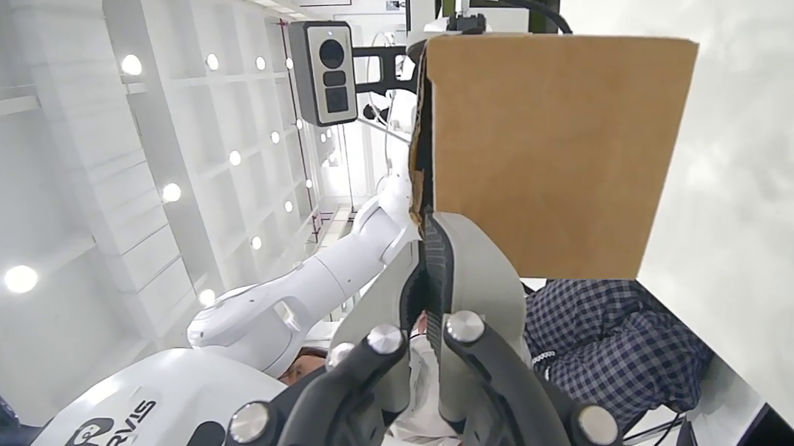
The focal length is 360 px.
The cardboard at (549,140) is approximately 9.4 centimeters in width.
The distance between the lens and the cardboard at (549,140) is 12.2 centimeters.
